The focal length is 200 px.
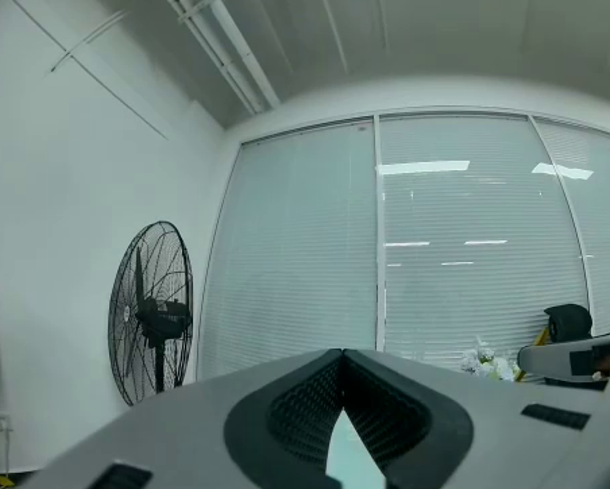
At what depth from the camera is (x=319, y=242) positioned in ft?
3.520

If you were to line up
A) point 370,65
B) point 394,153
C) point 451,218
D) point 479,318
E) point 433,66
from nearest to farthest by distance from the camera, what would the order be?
point 479,318, point 451,218, point 394,153, point 433,66, point 370,65

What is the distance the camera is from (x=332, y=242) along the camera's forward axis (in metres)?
1.041

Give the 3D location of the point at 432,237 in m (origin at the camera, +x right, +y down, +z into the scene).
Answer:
(0.598, -0.038, 0.839)

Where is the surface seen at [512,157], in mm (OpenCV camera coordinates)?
(1169, -533, 753)

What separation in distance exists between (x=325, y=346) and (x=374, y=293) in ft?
1.112

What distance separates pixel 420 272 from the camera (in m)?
0.817

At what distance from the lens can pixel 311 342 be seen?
928 mm

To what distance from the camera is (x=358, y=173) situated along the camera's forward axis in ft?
3.638

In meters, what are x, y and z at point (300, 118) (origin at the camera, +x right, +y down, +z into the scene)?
(-0.067, -0.980, 1.463)

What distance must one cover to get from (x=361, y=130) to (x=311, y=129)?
379 millimetres

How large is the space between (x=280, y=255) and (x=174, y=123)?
1.318 metres

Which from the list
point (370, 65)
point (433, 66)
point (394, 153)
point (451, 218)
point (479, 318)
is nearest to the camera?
point (479, 318)

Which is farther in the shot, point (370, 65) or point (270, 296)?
point (370, 65)

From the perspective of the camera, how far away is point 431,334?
2.352 feet

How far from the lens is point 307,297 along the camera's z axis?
1.006 metres

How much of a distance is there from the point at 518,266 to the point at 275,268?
4.082ft

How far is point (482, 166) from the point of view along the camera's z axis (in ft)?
2.691

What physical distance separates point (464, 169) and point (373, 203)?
56.3cm

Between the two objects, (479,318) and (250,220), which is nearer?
(479,318)

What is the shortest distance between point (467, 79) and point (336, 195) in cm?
146.9

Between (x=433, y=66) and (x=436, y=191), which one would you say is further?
(x=433, y=66)

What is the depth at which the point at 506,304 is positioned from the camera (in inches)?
23.73
